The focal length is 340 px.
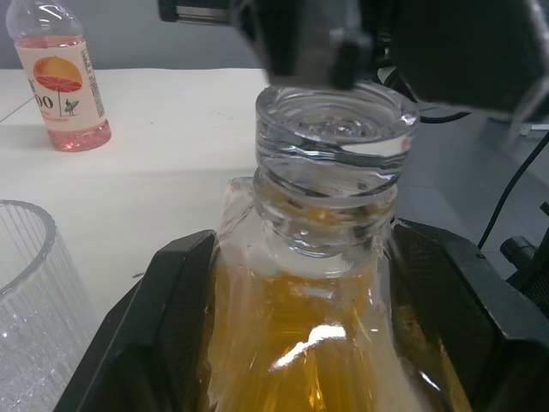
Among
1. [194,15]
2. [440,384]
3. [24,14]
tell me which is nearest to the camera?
[440,384]

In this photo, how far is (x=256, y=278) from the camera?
3.30 inches

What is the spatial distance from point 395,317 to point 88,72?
1.222 feet

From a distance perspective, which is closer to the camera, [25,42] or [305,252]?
[305,252]

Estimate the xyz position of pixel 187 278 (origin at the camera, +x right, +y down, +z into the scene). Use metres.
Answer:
(-0.018, 0.014, 0.068)

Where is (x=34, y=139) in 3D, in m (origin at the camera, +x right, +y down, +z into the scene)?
(-0.269, -0.079, 0.375)

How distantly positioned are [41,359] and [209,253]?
8.6cm

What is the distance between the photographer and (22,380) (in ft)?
0.373

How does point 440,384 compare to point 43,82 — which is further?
point 43,82

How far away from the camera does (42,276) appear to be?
109mm

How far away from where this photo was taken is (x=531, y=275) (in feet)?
1.441

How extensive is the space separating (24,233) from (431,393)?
0.478ft

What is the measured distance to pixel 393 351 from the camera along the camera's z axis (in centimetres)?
7.6

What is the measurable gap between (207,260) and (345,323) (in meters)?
0.035

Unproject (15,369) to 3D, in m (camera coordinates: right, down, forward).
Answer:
(-0.084, 0.052, 0.110)

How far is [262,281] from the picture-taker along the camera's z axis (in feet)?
0.274

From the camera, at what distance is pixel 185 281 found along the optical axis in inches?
2.64

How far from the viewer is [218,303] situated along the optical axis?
0.082 metres

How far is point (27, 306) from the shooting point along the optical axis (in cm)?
10.5

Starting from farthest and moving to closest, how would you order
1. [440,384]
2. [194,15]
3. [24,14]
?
[24,14] > [194,15] > [440,384]

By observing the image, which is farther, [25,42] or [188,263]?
[25,42]

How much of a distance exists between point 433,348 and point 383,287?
1.8 cm

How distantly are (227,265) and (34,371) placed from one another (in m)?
0.088
